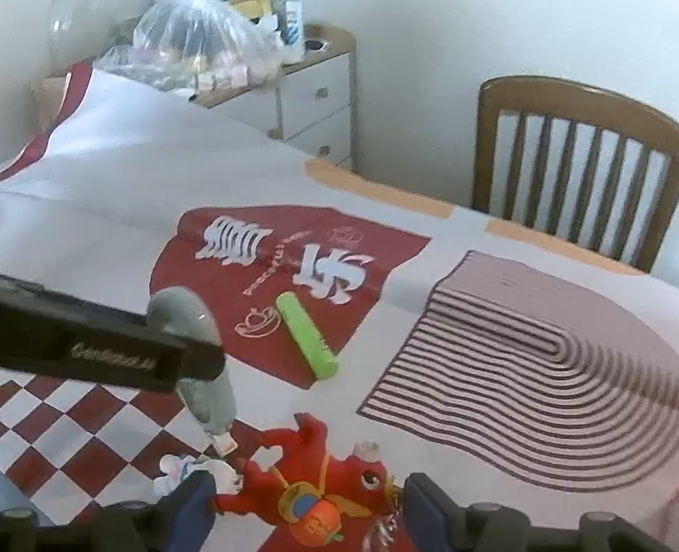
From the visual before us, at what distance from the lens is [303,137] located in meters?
1.09

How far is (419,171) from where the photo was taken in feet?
4.14

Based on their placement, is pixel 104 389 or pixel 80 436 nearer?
pixel 80 436

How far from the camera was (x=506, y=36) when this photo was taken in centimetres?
98.4

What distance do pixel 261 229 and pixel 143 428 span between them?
22.3cm

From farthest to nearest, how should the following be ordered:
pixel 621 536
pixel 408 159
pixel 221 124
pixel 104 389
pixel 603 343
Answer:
pixel 408 159 > pixel 221 124 > pixel 603 343 > pixel 104 389 > pixel 621 536

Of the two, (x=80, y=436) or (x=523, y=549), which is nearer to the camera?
(x=523, y=549)

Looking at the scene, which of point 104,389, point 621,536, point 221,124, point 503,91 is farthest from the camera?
point 503,91

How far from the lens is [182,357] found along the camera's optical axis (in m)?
0.19

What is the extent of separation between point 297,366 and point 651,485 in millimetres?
255

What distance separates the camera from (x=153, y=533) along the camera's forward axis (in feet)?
0.28

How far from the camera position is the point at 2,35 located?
0.73 metres

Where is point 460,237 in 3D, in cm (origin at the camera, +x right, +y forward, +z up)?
(11.5, 49.6, 3.9)

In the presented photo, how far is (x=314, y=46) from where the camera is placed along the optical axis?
1.08m

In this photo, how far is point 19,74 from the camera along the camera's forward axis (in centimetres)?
78.9

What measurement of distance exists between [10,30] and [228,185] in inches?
23.50

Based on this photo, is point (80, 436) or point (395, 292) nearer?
point (80, 436)

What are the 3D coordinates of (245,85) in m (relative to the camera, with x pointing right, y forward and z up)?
(-0.157, 0.860, 0.334)

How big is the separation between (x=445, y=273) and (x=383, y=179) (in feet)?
3.03

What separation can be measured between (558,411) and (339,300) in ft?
0.61

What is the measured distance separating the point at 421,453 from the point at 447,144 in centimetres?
100.1

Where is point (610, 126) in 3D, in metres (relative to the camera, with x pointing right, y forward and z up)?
(0.545, 0.939, 0.321)

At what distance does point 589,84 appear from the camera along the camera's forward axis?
939 mm
